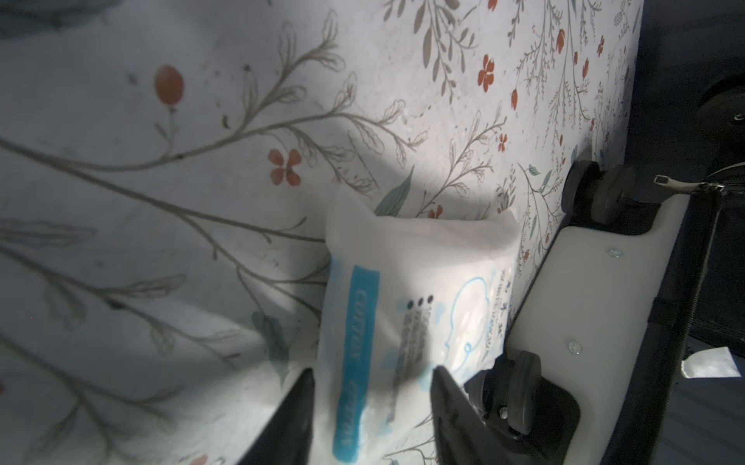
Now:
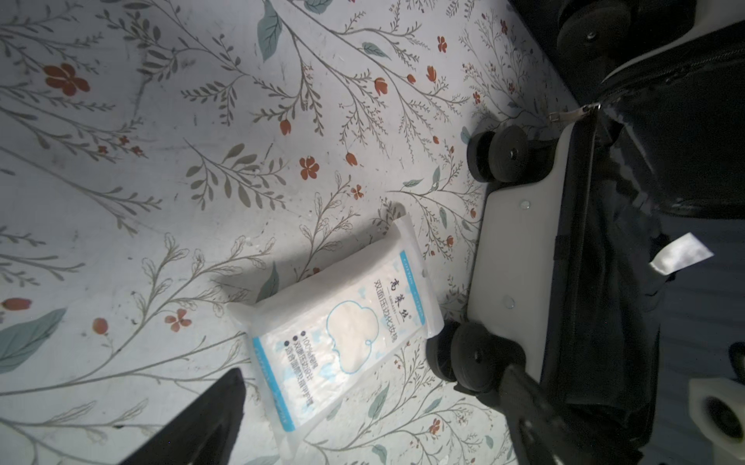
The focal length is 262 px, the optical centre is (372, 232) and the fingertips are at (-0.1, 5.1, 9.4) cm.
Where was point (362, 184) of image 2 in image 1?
[508, 137]
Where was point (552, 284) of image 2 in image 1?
[642, 346]
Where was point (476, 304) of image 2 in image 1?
[527, 334]
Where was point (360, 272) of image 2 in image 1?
[497, 248]
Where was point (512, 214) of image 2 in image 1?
[596, 256]
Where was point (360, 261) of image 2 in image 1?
[492, 233]
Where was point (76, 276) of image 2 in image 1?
out of view
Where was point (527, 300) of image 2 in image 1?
[600, 352]
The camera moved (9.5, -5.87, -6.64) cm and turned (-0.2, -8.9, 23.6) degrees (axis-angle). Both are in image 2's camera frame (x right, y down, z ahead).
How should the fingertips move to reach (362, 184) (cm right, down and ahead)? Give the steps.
In image 1: (508, 137)
Lens distortion: small
With the camera's turn undone = (508, 137) rotated by (0.2, 8.9, -23.6) degrees = (507, 69)
Parallax in x = 507 - 362 = 145 px
Pixels from centre = 507 - 372 = 135 px
Depth = (focal length * move right - pixels from centre * move ahead) / parallax = (262 * 9.5 - 135 * (-6.64)) / 145 = (2489 - (-896.4)) / 145 = 3385.4 / 145 = 23.3 cm
Right of the camera ~ -0.9 cm
Down from the camera ~ -4.0 cm
Offset = (right, down, depth) - fingertips = (-0.9, -4.0, 23.3) - (-0.1, 5.1, 9.4) = (-0.8, -9.1, 13.9) cm
Between the fingers? no
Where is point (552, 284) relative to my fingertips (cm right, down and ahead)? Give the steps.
In image 1: (642, 346)
Lens distortion: small
With the camera's turn undone = (642, 346) rotated by (0.2, 8.9, -23.6) degrees = (773, 217)
Parallax in x = 773 - 552 = 221 px
Pixels from centre = 773 - 372 = 401 px
Depth = (focal length * move right - pixels from centre * move ahead) / parallax = (262 * 9.5 - 401 * (-6.64)) / 221 = (2489 - (-2662.64)) / 221 = 5151.64 / 221 = 23.3 cm
Right of the camera ~ 16.0 cm
Down from the camera ~ 4.3 cm
Offset = (right, down, depth) - fingertips = (16.0, 4.3, 23.3) - (-0.1, 5.1, 9.4) = (16.1, -0.8, 13.9) cm
Between the fingers? no
